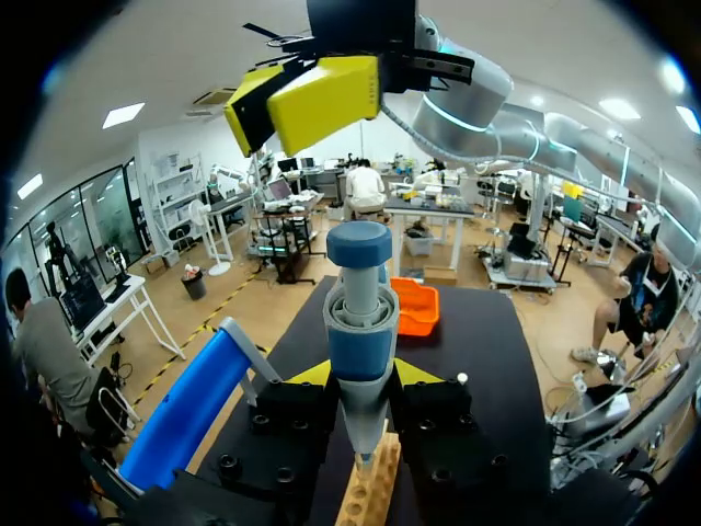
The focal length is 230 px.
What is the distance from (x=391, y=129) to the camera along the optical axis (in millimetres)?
4259

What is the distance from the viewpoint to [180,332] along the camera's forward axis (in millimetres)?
1653

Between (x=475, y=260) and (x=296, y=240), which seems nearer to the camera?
(x=475, y=260)

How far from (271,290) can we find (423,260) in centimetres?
165.0

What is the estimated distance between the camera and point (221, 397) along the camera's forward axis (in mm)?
229

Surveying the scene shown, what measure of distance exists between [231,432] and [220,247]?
3.707 meters

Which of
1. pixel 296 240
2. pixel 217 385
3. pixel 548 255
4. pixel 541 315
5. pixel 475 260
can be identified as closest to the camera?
pixel 217 385

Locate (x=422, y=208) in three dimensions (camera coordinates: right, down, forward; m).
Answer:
(0.457, -0.499, 1.676)

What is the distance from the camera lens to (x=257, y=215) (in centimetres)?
188.4

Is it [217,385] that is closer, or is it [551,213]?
[217,385]

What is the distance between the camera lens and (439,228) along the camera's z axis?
3.361 metres

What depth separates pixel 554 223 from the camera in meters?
3.529

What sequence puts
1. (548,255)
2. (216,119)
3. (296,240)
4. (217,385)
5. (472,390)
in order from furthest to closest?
(216,119) > (296,240) > (548,255) > (472,390) > (217,385)

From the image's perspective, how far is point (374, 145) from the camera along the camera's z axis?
452.8 cm

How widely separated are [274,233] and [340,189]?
2247mm

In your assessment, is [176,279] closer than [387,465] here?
No

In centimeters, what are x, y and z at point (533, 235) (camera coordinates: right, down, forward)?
(181.0, -41.7, 193.9)

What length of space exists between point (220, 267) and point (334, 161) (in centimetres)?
351.8

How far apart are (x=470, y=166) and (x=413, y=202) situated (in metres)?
0.553

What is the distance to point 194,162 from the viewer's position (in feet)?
11.142

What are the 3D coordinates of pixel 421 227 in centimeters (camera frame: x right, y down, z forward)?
(70.2, -55.9, 266.2)

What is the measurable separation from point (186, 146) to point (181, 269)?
2.558 meters

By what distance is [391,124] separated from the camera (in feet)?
13.745
